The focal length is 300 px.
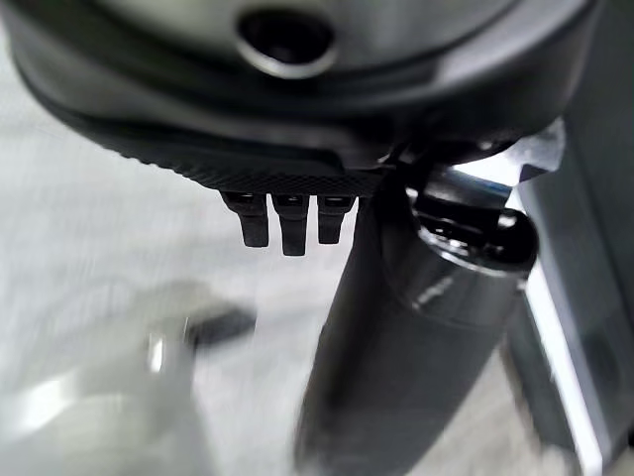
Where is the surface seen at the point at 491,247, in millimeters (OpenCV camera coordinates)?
(39, -1, 72)

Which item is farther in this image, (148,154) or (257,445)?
(257,445)

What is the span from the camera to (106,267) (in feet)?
1.727

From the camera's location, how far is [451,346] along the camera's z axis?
0.078m

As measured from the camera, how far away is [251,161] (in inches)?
2.71

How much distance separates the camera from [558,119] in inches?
2.50

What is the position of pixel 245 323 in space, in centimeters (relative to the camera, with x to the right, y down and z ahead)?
(-17.0, 14.6, 59.5)

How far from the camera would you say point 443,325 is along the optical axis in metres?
0.076

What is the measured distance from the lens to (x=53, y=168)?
522mm

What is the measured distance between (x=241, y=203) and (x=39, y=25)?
80mm

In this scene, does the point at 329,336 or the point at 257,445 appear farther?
the point at 257,445

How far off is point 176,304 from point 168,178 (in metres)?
0.241

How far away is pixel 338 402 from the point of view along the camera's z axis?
9.8cm

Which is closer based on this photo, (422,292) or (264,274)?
(422,292)

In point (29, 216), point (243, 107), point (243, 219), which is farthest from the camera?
point (29, 216)

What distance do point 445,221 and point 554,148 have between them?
28 mm

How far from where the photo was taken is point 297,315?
2.087 feet

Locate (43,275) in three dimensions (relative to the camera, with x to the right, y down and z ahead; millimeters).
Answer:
(-473, 42, 493)

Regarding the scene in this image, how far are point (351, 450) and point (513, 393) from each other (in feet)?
2.994

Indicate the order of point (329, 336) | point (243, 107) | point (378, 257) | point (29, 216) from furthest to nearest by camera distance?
point (29, 216), point (329, 336), point (378, 257), point (243, 107)

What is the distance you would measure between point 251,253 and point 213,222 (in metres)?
0.095

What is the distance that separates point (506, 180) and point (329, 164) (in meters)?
0.042

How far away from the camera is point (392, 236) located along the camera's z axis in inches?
2.94
